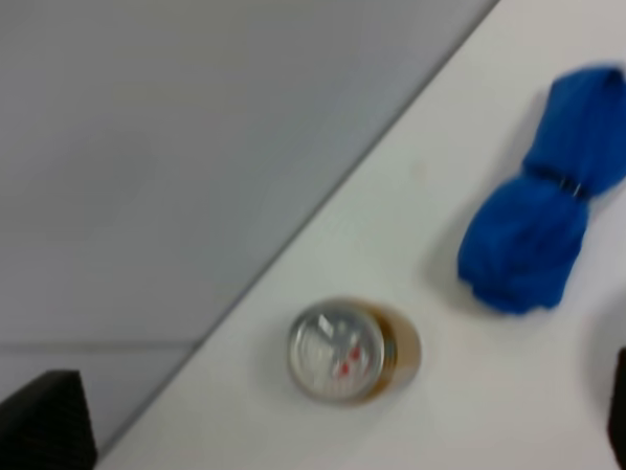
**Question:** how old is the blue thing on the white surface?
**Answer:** Can't tell its age from a photo.

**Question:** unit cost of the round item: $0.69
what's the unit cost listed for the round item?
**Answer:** $0.69 each

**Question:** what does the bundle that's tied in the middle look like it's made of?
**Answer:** It looks like soft fabric.

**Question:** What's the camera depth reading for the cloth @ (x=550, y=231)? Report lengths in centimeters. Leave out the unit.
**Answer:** 35.2

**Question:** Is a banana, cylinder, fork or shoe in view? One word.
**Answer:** Cylinder

